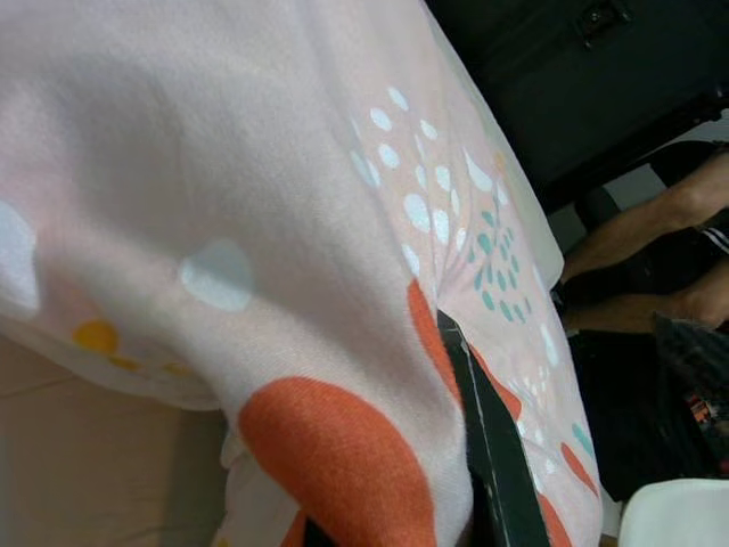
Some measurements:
From the viewpoint of this photo, the spot at pixel column 82, row 202 is 6.9 centimeters away.
The camera depth at the spot at pixel column 232, row 298 is 6.6 centimeters.
The 3D distance between the spot at pixel column 376, row 344 and the spot at pixel column 82, row 202 comes to 4.9 centimeters.
In this image, the depth of the spot at pixel column 529, row 302 is roughly 17.9 centimeters.
The spot at pixel column 175, row 108 sits 6.5 centimeters from the camera.
The range from the camera to the spot at pixel column 376, row 344 is 6.3 centimeters.
In camera coordinates, the spot at pixel column 227, row 209 has a depth of 6.4 centimeters.
From the lens, the spot at pixel column 381, row 310 is about 6.2 centimeters away.
